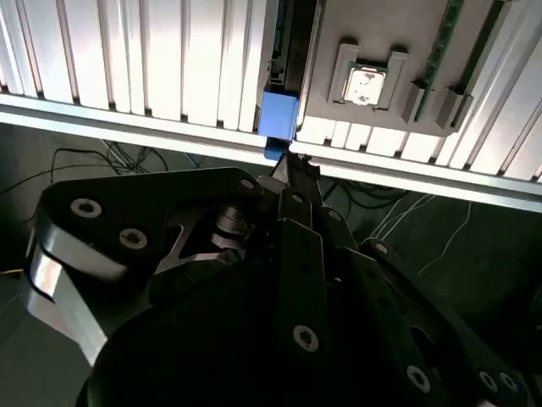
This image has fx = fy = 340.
checking depth order, pixel (497, 225) or pixel (334, 150) nearer the camera?
Answer: In this photo, of pixel (497, 225) and pixel (334, 150), the one closer to the camera is pixel (334, 150).
the camera and pixel (516, 244) less than 2 m apart? Write 1 for yes and 0 for no.
Answer: 1
is the camera less than 0.7 m away from pixel (14, 147)
Write 1 for yes and 0 for no.
Answer: 0
Distance of pixel (378, 48) from the lens in m?
Answer: Pixel (378, 48) is at a depth of 0.30 m.
how far is it pixel (378, 48) to pixel (497, 225)
Use m.
Answer: Taking depth into account, pixel (378, 48) and pixel (497, 225) are 1.44 m apart.
Tell me how far into the scene pixel (456, 275) sits, measured from the camera. Use m.
Answer: The z-distance from the camera to pixel (456, 275) is 1.60 m.
does pixel (498, 177) sit further than 0.71 m away from the lens
Write 1 for yes and 0 for no.
Answer: 0
